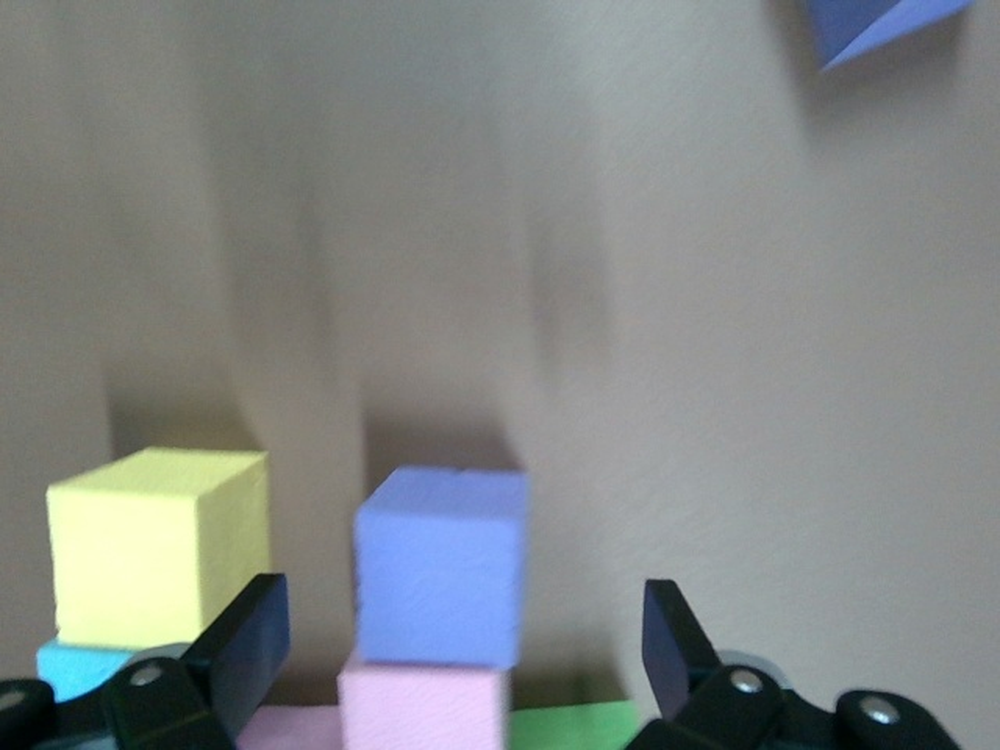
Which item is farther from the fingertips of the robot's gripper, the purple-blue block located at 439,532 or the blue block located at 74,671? The blue block.
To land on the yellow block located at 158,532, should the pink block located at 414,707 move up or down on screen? Up.
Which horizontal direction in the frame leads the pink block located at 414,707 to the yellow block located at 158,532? Left.
